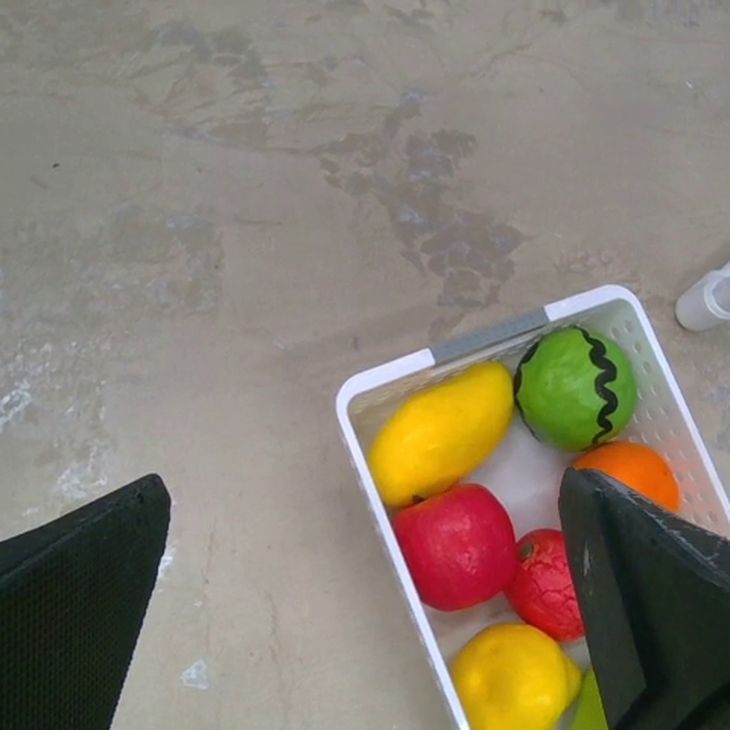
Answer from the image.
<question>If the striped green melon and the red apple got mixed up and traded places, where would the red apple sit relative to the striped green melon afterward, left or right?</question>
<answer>Right</answer>
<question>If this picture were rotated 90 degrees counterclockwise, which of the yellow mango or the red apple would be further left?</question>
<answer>The yellow mango</answer>
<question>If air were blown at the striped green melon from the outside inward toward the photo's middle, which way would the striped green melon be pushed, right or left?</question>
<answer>Left</answer>
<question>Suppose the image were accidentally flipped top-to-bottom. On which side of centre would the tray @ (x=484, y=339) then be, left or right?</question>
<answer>Right</answer>
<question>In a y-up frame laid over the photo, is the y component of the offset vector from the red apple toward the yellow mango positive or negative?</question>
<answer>Positive</answer>
